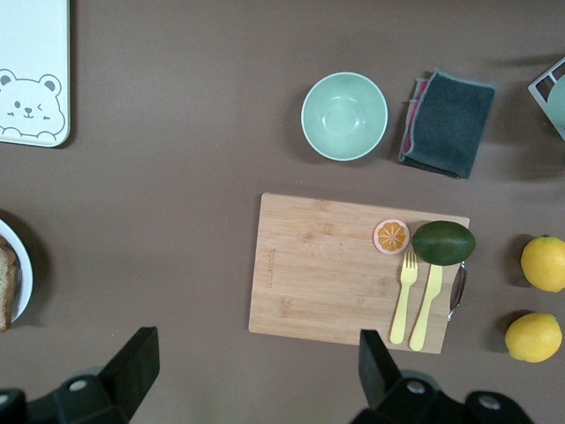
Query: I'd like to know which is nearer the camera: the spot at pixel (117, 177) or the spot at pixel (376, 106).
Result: the spot at pixel (376, 106)
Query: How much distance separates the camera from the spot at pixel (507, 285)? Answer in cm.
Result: 56.1 cm
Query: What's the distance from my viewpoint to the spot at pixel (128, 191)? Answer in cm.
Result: 55.9 cm
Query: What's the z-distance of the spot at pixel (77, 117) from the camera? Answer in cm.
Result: 54.2 cm
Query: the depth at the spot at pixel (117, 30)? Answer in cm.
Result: 51.8 cm
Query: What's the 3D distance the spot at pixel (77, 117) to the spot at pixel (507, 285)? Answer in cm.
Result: 75.2 cm
